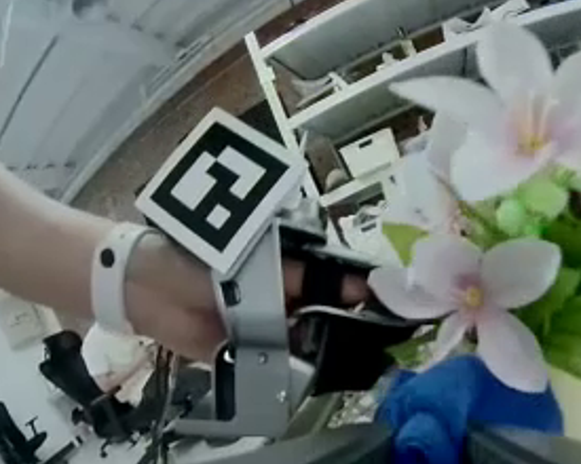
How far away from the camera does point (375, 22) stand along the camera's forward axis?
62.94 inches

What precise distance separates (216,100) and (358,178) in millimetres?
1690

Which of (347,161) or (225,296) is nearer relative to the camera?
(225,296)

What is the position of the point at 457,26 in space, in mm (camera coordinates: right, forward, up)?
(695, 1252, 1016)

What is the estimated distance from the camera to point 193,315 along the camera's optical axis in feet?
0.585

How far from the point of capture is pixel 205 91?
2.693 meters

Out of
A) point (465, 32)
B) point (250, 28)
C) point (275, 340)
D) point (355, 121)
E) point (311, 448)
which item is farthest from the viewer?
point (250, 28)

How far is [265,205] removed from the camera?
157 millimetres

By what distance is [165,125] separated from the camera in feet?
9.636

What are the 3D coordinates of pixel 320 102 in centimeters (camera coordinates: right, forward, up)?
(11.4, 154.1, 62.7)

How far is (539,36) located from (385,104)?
94.6 cm

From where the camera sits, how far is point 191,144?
18.2 cm

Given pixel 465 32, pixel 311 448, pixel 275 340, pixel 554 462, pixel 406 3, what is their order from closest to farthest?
pixel 554 462 → pixel 311 448 → pixel 275 340 → pixel 465 32 → pixel 406 3

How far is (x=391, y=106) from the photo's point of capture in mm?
1846

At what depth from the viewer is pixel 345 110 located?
1648 millimetres

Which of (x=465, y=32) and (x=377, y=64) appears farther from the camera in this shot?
(x=377, y=64)

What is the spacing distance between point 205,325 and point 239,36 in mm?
2751

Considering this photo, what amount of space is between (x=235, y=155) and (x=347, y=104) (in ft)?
5.072

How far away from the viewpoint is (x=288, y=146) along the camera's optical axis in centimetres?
162.5

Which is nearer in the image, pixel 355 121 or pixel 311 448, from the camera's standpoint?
pixel 311 448

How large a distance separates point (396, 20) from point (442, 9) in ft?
1.012

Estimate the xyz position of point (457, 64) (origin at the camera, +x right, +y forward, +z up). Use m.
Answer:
(0.780, 1.406, 0.902)

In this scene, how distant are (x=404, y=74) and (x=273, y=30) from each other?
1.414 m
